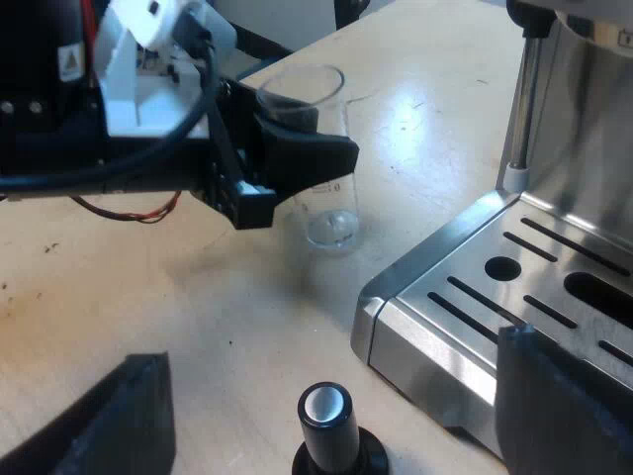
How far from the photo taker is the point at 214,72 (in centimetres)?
27.3

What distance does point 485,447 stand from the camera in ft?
1.04

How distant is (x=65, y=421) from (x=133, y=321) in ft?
1.15

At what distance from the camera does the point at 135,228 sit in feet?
1.61

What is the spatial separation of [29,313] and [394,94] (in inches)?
14.63

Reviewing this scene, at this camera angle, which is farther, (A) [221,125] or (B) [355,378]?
(B) [355,378]

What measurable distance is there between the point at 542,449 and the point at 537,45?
239mm

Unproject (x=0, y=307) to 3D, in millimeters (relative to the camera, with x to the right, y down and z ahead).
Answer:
(-237, 43, 445)

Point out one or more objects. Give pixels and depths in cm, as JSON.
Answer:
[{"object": "tamper", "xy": [326, 411], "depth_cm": 26.4}, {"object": "machine", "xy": [514, 297], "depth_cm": 31.4}]

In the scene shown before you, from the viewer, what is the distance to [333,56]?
66.1 centimetres

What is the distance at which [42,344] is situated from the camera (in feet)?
1.36

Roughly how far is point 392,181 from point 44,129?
27.8 centimetres

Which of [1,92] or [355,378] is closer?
[1,92]

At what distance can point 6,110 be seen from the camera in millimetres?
267

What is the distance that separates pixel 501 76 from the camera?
58.2 cm

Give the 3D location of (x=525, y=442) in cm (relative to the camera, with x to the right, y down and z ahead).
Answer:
(3.3, 3.2, 10.2)

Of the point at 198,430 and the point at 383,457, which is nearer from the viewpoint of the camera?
the point at 383,457

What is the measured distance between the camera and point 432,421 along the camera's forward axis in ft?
1.09
